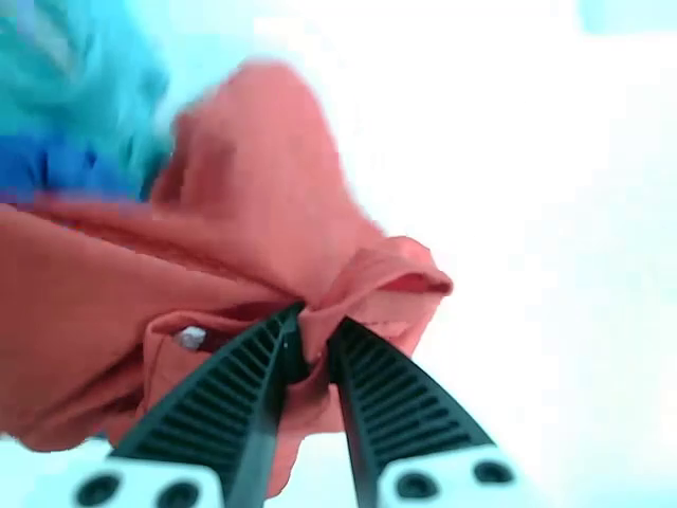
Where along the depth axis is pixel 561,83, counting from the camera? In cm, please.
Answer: 21.1
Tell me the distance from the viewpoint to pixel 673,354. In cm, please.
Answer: 24.9
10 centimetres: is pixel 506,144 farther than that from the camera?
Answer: Yep.
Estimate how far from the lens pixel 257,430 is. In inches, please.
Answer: 3.6
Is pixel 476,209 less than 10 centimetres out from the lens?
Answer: Nope.
